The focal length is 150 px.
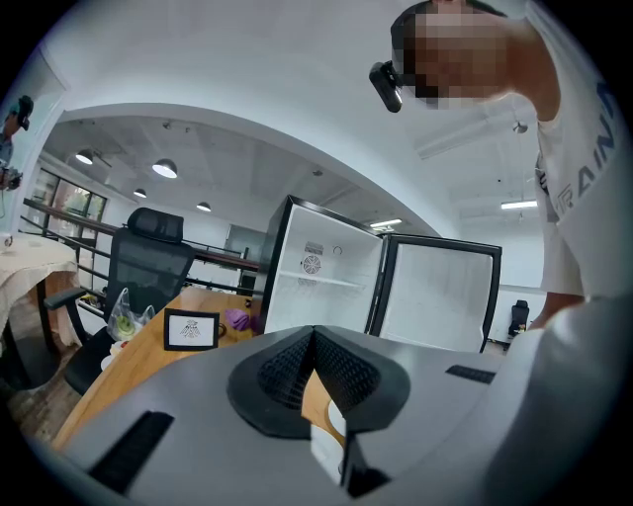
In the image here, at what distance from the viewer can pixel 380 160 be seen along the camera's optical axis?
165.9cm

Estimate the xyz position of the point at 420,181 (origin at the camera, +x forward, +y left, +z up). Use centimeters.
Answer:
(211.3, -185.8, 125.1)

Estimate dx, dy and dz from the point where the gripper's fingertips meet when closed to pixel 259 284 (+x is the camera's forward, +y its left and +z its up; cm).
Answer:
(35.9, 18.4, -4.8)

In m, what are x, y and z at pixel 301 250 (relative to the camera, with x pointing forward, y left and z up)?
(0.635, 0.052, 0.012)

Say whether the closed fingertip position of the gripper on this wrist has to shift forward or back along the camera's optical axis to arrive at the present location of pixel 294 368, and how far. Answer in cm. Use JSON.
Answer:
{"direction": "back", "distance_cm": 3.1}

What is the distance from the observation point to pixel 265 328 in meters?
0.371

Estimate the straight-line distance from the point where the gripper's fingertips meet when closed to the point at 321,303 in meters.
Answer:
0.604

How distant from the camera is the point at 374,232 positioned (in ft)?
1.766

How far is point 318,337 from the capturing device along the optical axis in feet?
0.316

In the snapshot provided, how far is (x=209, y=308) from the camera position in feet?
1.898

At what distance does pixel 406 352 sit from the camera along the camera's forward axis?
60 mm

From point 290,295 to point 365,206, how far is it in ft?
12.215

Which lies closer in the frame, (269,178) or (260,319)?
(260,319)

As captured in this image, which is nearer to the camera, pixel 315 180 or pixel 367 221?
pixel 315 180

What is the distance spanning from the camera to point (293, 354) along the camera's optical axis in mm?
80

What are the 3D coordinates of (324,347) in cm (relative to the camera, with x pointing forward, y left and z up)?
(9.0, -0.8, -6.3)

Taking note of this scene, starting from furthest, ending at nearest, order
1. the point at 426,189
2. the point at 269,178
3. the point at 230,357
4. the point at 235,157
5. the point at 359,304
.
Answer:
the point at 269,178, the point at 235,157, the point at 426,189, the point at 359,304, the point at 230,357

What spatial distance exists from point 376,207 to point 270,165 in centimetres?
275.3

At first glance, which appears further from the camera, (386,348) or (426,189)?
(426,189)

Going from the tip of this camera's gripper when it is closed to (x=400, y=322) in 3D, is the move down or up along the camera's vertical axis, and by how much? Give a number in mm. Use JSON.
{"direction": "down", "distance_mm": 187}

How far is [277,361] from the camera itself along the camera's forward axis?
0.067 m

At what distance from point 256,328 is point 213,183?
478.5 centimetres

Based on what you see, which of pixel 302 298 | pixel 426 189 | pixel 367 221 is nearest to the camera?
pixel 302 298

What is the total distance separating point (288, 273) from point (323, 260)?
0.264 m

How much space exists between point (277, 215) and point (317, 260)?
0.286 metres

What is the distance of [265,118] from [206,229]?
4.678 metres

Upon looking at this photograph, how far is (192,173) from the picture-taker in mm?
3100
